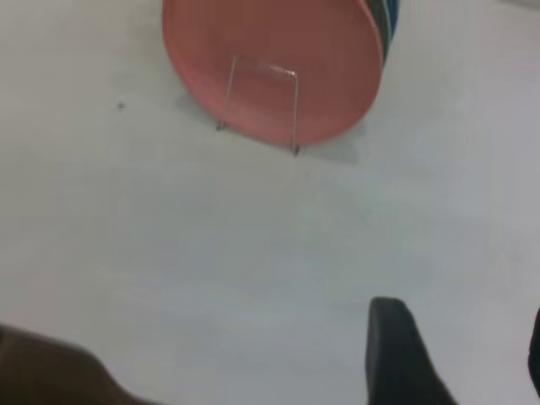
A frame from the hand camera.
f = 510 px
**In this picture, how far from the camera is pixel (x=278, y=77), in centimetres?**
50.4 cm.

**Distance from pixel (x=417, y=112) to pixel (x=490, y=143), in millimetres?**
84 mm.

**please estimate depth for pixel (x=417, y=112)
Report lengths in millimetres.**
570 mm.

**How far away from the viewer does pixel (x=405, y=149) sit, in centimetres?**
54.2 cm.

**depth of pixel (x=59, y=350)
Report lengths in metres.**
0.407 m.

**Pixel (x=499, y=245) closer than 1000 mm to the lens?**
Yes.

